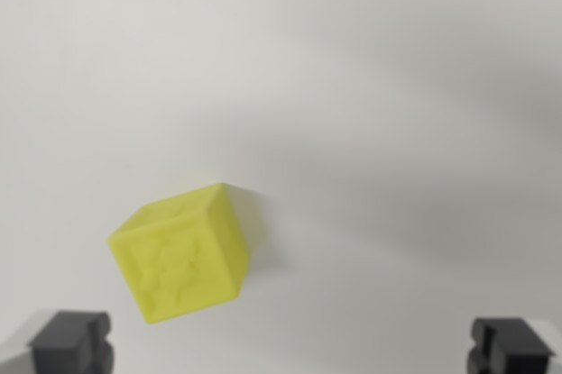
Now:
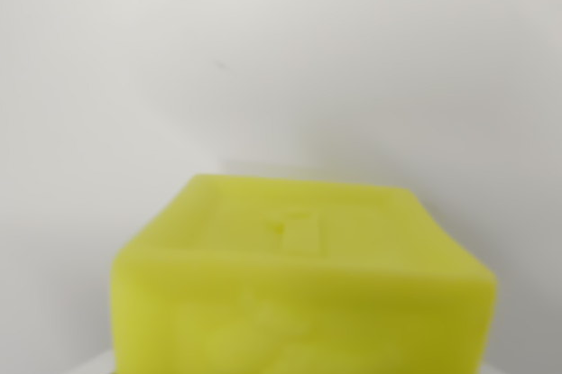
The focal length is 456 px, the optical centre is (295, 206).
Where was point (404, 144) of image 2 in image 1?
[221, 169]
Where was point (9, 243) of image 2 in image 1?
[72, 277]
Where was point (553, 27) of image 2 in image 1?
[259, 94]
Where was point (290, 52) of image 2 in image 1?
[152, 149]
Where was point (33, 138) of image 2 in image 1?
[63, 227]
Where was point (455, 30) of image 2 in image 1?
[217, 113]
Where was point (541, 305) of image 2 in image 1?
[327, 218]
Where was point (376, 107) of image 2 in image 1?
[201, 158]
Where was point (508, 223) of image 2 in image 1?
[288, 186]
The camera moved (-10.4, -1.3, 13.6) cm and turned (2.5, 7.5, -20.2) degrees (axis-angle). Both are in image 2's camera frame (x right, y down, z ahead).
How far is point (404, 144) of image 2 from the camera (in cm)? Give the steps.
In image 1: (221, 169)
Lens distortion: small
Without the rotation = (221, 169) rotated by (-2.5, -7.5, 20.2) degrees = (174, 153)
Shift in x = 174 - 404 = -230 px
Pixels from centre = 174 - 295 = -121 px
Depth = (focal length · move right - pixels from centre · move ahead) / shift = (456 · (-10.4) - (-121) · 13.6) / (-230) = (-4742.4 - (-1645.6)) / (-230) = -3096.8 / (-230) = 13.5 cm
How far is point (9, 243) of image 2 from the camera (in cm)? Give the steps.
In image 1: (72, 277)
Lens distortion: small
Without the rotation = (72, 277) rotated by (-2.5, -7.5, 20.2) degrees = (-23, 204)
Shift in y = 204 - 243 = -39 px
Pixels from centre = 204 - 206 = -2 px
Depth = (focal length · move down - pixels from centre · move ahead) / shift = (456 · (-1.3) - (-2) · 13.6) / (-39) = (-592.8 - (-27.2)) / (-39) = -565.6 / (-39) = 14.5 cm
